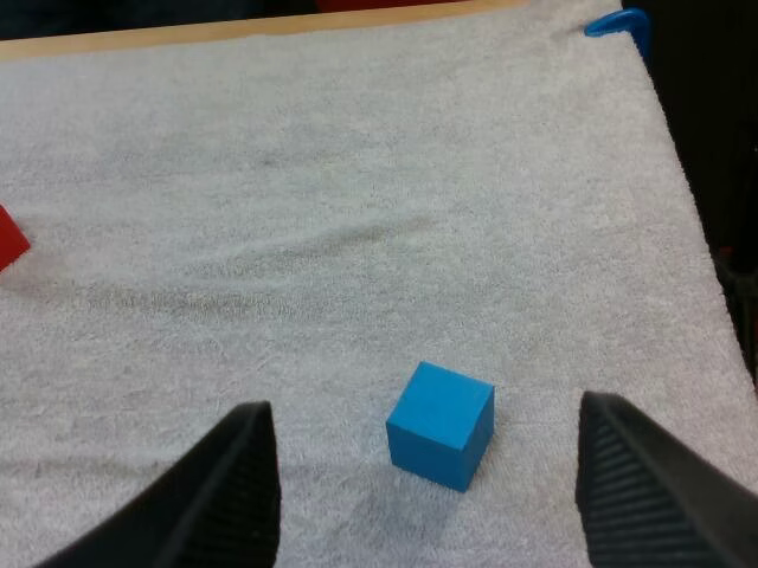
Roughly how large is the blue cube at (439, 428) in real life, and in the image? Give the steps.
True size ≈ 5.4 cm
Edges: (420, 476), (461, 374)
Size in pixels = √((461 - 420)² + (476 - 374)²) = 110 px
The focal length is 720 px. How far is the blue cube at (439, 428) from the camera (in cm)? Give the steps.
Depth = focal length · true size / size in pixels = 720 · 5.4 / 110 = 35.3 cm
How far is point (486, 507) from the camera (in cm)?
34.1
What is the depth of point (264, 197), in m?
0.511
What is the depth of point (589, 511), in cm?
11.8
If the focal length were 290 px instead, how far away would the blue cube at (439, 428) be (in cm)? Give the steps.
Depth = focal length · true size / size in pixels = 290 · 5.4 / 110 = 14.2 cm
